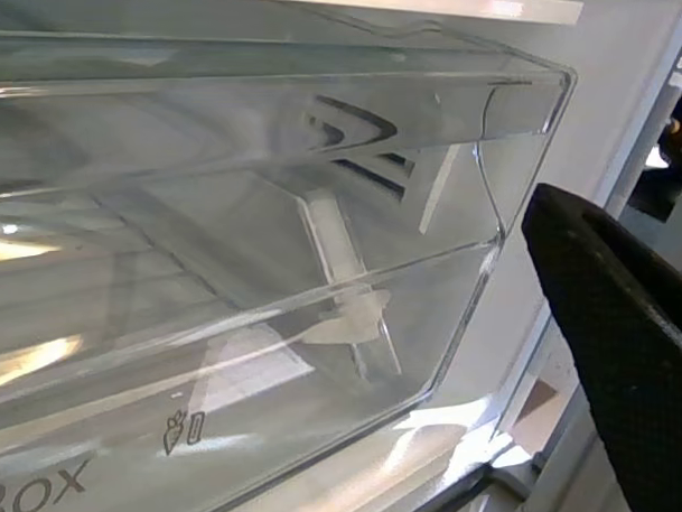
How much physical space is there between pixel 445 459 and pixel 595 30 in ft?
0.595

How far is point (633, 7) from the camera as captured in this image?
0.858 feet

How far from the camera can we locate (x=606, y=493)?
0.290 meters

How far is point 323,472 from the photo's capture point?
0.908 feet

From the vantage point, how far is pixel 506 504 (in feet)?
1.150

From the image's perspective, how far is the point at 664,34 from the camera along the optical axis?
0.275 metres

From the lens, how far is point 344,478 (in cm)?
28.4

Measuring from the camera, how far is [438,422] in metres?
0.320

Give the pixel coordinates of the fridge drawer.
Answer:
(193,269)

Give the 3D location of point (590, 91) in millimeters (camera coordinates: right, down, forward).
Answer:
(85, -58, 273)

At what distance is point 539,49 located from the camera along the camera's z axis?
0.831 feet

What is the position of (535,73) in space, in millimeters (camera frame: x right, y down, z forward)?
(63, -61, 254)
